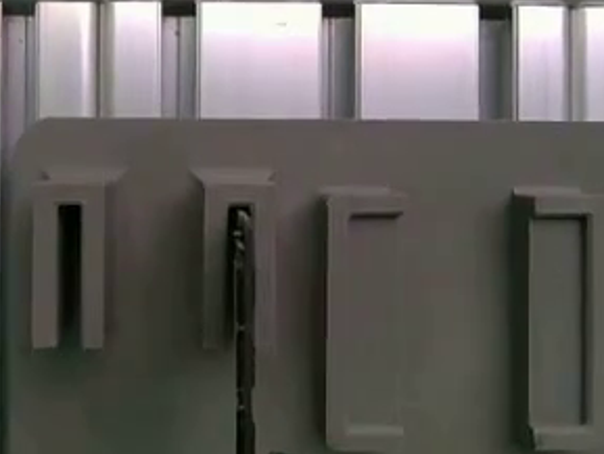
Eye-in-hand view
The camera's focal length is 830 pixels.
The spot at x=218, y=314 sits 189 mm from the camera.
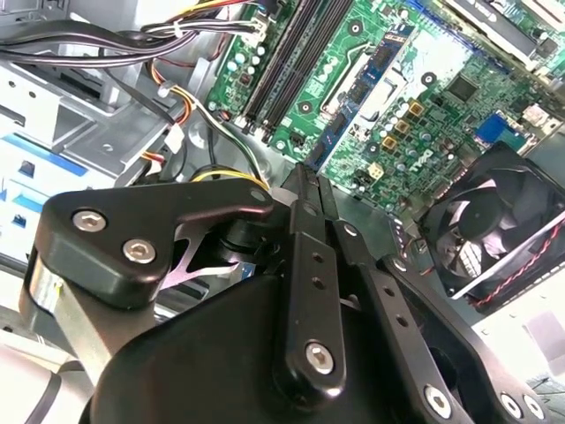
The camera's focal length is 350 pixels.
The spot at x=263, y=249 sits 116 mm from the camera.
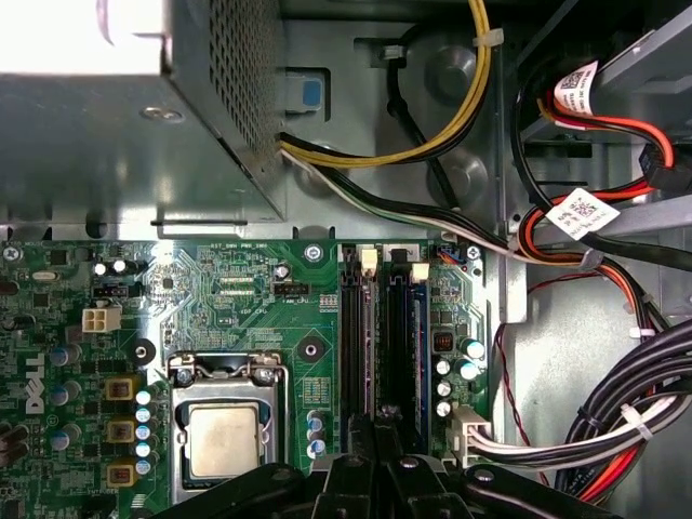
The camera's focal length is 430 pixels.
The green motherboard located at x=248, y=285 sits 192 mm from the camera.
